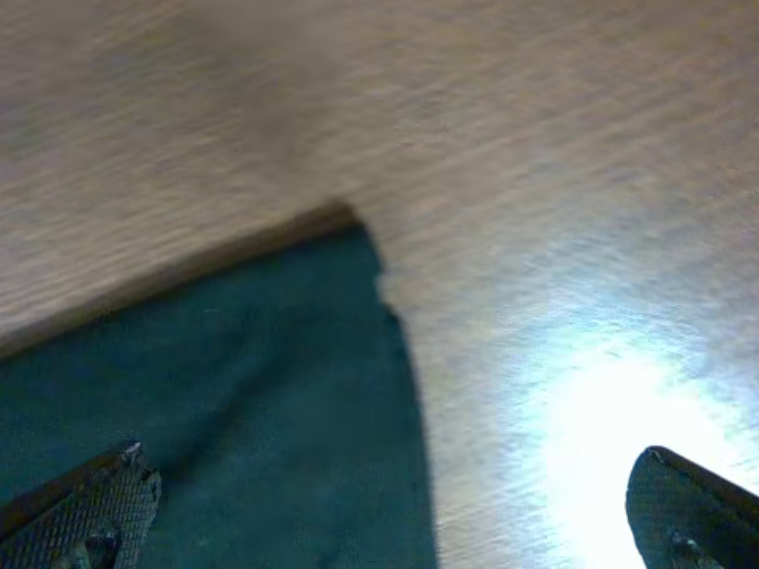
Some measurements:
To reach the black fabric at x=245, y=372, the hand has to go left.
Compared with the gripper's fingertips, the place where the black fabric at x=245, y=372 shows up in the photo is higher.
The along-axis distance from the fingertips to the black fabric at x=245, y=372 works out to 3.3 inches.
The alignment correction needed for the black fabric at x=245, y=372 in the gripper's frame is 2.1 inches left and 1.4 inches down.
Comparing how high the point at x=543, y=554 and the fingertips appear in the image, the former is lower.
